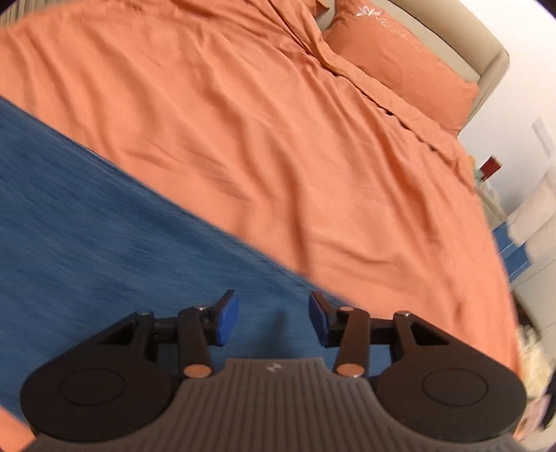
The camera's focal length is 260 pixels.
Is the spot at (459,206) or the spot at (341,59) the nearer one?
The spot at (459,206)
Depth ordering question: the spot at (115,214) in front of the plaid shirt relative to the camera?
I'd need a view that shows the plaid shirt, and this one doesn't.
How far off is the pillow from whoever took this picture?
Approx. 63.2 centimetres
